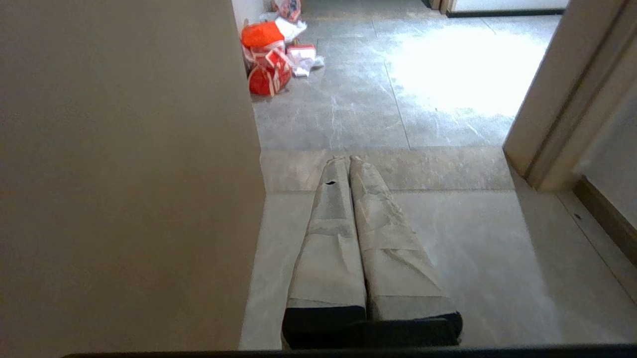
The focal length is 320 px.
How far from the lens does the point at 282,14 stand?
2216 millimetres

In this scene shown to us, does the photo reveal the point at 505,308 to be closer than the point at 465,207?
Yes

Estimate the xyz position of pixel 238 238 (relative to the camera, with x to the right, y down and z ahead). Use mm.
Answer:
(-197, 133, 803)

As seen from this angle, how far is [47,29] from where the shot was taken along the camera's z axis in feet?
0.855

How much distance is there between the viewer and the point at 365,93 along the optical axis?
1.676 metres

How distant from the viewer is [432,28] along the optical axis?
2.331m

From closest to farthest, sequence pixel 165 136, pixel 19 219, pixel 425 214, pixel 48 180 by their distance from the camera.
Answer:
pixel 19 219 → pixel 48 180 → pixel 165 136 → pixel 425 214

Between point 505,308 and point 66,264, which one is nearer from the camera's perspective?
point 66,264

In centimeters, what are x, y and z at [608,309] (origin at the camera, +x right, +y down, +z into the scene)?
(74.6, 31.8, 83.1)

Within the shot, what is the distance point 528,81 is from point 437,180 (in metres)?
1.008

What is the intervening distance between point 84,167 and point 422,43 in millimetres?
2248

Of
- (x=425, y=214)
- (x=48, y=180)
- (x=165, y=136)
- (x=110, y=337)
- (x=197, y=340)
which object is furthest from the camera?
(x=425, y=214)

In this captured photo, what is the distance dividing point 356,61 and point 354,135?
0.761 metres

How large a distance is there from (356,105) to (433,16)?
150.1 cm

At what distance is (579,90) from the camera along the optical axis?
915mm

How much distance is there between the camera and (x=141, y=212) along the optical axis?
1.276 ft

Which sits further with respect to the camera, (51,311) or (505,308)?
(505,308)

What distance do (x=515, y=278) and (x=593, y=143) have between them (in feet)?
1.645

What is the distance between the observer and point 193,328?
53.3cm

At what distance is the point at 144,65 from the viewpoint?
401mm

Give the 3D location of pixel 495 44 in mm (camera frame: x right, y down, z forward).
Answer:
(1149, -909, 2084)

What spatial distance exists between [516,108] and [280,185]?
1.184 m

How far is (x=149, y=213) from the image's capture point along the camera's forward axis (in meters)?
0.407
